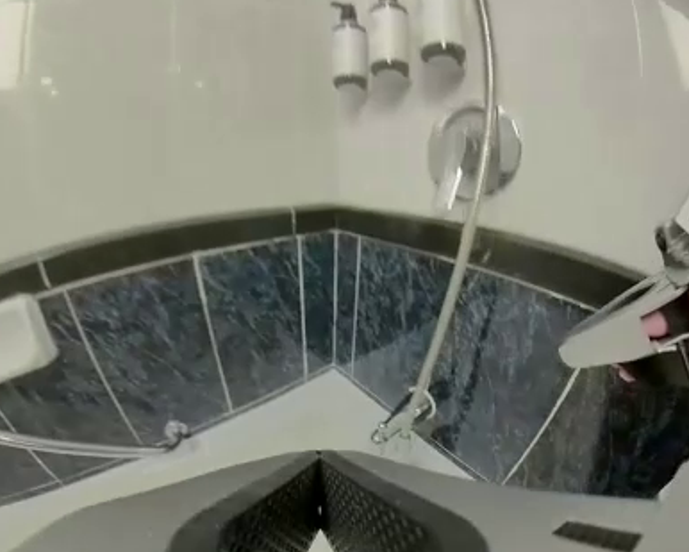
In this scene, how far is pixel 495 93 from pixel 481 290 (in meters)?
0.29

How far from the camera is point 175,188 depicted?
0.40 metres

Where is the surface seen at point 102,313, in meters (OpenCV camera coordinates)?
(-0.407, 0.052, 0.353)

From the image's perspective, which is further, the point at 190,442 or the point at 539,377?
the point at 190,442

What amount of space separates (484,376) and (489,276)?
0.18 metres

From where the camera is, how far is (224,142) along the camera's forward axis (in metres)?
0.43

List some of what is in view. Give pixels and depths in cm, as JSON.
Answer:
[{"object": "shower hose", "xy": [457, 286], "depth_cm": 36.7}]

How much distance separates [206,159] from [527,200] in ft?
1.64

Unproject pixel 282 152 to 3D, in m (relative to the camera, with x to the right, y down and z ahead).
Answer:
(-0.117, -0.247, 0.514)

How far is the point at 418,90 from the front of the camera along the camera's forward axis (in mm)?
420

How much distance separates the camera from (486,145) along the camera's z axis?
0.33 m

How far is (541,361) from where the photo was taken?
35.6 centimetres

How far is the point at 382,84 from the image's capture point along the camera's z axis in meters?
0.47

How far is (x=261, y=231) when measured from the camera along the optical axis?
1.735 ft

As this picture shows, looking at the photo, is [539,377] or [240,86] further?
[240,86]

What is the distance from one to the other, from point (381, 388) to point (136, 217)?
65.1cm

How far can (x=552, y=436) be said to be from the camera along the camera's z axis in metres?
0.34

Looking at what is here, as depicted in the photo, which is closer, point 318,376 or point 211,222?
point 211,222
